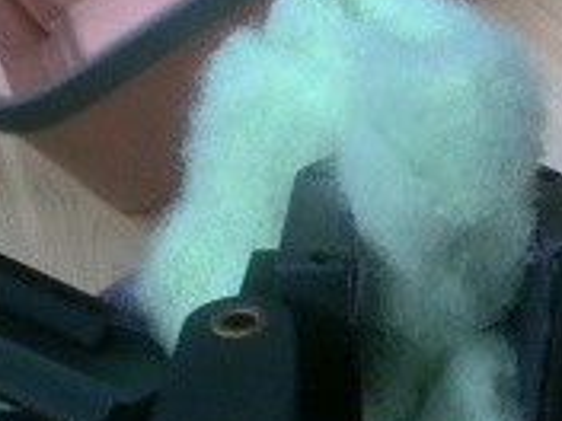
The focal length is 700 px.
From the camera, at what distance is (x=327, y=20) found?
0.305 ft

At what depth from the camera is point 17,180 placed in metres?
0.360

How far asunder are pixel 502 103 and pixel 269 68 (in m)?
0.031

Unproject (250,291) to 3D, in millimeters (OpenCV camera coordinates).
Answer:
(-3, 9, 79)

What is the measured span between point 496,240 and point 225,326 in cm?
3.2

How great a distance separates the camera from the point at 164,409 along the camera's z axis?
5.9 cm

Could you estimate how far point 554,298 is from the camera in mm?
75

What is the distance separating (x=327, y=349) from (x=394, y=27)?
1.74 inches

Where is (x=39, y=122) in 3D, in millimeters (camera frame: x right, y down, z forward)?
(-83, -31, 251)

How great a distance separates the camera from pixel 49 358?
0.086m

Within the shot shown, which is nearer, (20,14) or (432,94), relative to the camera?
(432,94)

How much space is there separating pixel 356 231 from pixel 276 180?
0.051 feet

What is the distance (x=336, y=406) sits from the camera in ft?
0.252

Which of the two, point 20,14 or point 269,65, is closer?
point 269,65

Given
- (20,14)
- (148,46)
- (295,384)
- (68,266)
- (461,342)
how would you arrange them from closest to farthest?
1. (295,384)
2. (461,342)
3. (148,46)
4. (68,266)
5. (20,14)

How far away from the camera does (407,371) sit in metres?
0.085

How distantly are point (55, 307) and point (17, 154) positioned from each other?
0.301m

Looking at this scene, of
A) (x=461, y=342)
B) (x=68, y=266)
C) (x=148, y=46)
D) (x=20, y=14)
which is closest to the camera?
(x=461, y=342)

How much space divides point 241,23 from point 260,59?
17.0 cm

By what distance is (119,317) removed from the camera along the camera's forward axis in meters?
0.100

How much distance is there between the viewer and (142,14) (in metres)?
0.393

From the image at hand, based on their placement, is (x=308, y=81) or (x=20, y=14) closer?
(x=308, y=81)

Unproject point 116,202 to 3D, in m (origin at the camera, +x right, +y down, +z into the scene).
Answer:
(-0.070, -0.004, 0.308)
